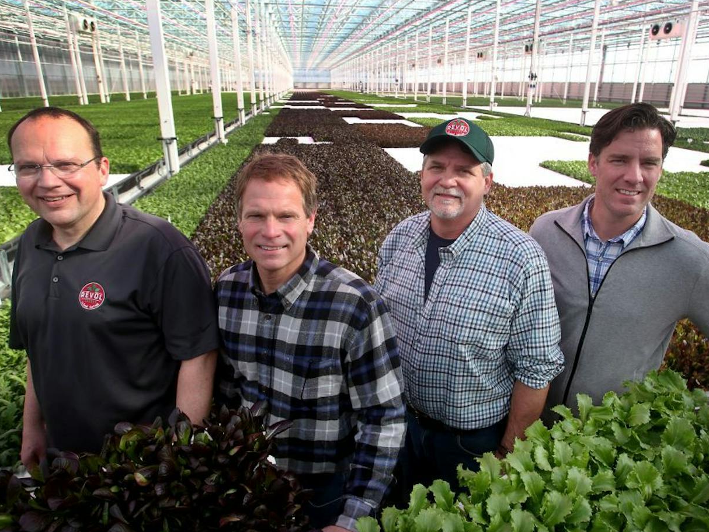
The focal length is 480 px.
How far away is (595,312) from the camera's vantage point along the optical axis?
2.33 m

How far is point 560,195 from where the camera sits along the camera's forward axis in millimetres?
8832

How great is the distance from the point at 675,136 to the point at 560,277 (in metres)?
0.83

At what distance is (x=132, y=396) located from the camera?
2010 millimetres

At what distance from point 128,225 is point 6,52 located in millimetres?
49895

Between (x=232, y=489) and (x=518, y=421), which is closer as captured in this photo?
(x=232, y=489)

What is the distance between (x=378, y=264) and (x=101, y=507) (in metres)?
1.79

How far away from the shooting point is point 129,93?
5633 cm

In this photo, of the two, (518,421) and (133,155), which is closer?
(518,421)

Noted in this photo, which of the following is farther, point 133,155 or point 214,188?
point 133,155

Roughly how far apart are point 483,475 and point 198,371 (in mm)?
1141

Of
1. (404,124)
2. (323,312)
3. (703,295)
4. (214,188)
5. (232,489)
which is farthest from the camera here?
(404,124)

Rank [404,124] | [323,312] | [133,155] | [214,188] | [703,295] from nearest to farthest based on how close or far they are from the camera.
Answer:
[323,312] → [703,295] → [214,188] → [133,155] → [404,124]

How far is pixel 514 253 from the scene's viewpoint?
2.19 meters

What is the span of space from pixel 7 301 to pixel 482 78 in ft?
273

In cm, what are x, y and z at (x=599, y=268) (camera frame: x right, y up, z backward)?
(120, -1, -239)

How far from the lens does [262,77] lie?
36839 millimetres

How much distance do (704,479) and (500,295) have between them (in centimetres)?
95

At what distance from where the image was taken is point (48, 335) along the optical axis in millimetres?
1916

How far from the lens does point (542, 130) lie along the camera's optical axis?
22.1m

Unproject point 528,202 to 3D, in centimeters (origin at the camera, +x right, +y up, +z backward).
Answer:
(289, 106, -802)

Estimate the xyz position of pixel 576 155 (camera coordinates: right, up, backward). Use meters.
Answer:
(7.33, 3.67, -15.95)

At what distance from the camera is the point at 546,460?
171cm
